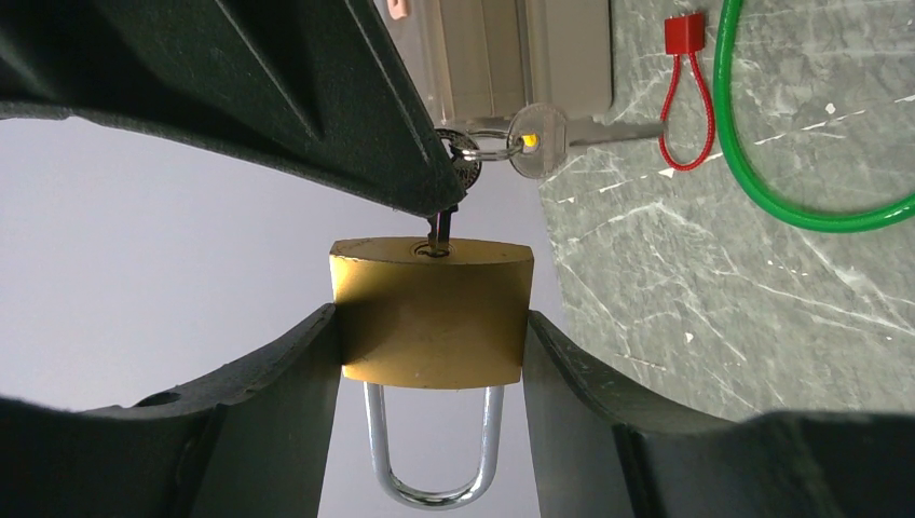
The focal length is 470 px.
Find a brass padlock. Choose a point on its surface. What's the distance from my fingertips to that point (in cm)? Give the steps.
Where the fingertips would meet: at (437, 316), depth ≈ 14.9 cm
Brass padlock: at (429, 310), depth ≈ 13.1 cm
Ahead = object depth - fingertip depth = 13.1 - 14.9 = -1.8 cm
Right of the fingertips ≈ -0.1 cm
Down from the fingertips ≈ -0.4 cm
Distance = sqrt(ahead^2 + right^2 + down^2) = sqrt((-1.8)^2 + (-0.1)^2 + (-0.4)^2) = 1.8 cm
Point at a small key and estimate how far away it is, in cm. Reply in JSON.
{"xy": [542, 126], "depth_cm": 12.5}
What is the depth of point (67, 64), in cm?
9.0
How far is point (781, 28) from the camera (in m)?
0.34
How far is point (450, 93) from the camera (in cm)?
47.7
